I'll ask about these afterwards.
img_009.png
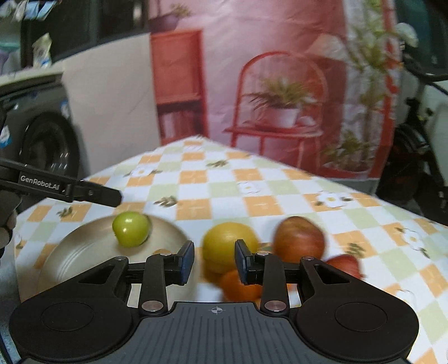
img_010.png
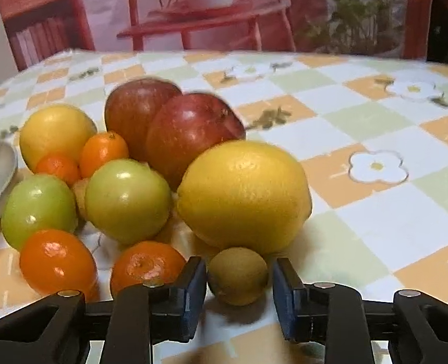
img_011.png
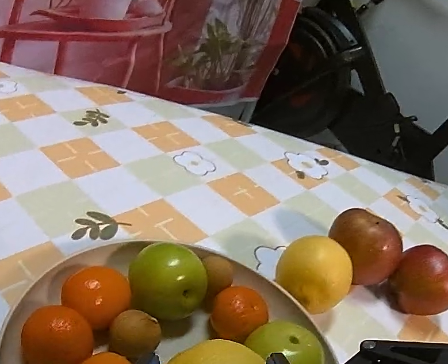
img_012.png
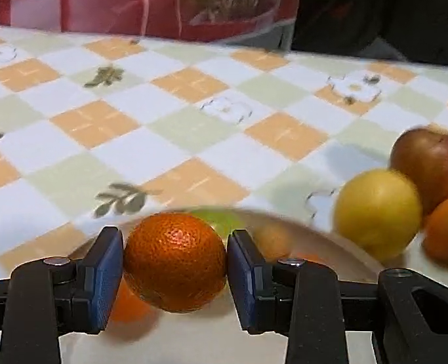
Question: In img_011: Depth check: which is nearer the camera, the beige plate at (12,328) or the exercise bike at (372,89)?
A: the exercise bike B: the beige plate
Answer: B

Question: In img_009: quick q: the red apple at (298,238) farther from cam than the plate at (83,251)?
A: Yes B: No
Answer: B

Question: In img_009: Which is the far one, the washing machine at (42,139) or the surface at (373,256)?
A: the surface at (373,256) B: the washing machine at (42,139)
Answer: B

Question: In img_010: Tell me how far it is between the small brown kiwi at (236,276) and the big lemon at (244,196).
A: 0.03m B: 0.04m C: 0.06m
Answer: B

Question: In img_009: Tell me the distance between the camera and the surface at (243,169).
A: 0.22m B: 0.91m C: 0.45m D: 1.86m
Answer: C

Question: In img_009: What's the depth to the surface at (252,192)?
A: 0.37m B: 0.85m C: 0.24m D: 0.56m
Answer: A

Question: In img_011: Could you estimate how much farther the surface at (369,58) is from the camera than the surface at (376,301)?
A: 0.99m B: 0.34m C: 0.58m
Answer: A

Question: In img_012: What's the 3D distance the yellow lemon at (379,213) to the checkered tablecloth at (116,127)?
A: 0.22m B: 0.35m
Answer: A

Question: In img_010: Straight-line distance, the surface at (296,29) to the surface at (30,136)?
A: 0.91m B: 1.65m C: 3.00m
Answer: A

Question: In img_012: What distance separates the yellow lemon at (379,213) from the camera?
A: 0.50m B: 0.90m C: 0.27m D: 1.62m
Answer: C

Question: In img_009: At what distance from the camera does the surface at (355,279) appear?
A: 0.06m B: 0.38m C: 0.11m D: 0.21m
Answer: A

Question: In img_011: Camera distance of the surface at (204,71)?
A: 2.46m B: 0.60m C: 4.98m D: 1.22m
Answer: D

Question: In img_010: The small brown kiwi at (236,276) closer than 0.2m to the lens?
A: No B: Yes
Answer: B

